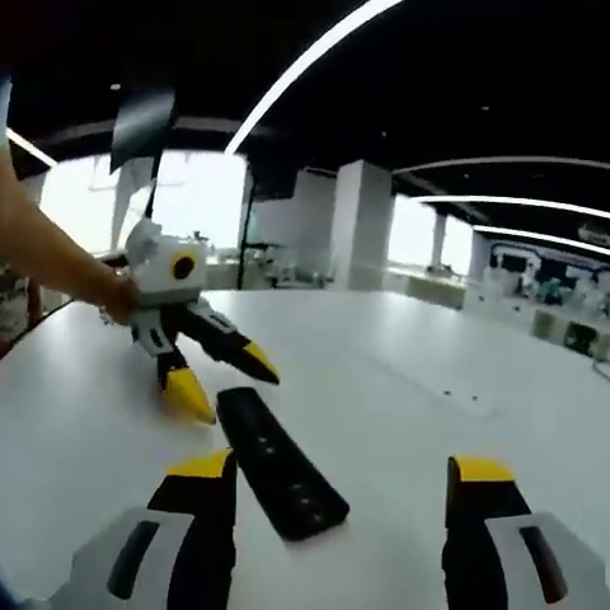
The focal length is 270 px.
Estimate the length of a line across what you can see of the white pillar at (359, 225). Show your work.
True size ≈ 86.9 cm
Endpoints: (333, 223), (389, 228)
Size in pixels = sqrt((389 - 333)^2 + (228 - 223)^2) = 56 px
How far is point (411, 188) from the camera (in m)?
4.31
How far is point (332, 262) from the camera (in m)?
3.60
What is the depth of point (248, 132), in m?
2.57
